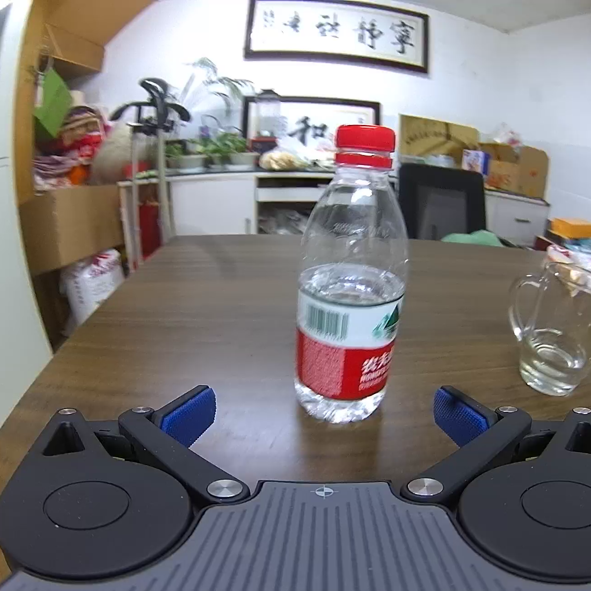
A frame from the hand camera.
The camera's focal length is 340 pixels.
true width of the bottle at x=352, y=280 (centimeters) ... 5.6
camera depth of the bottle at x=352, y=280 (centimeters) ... 16.7
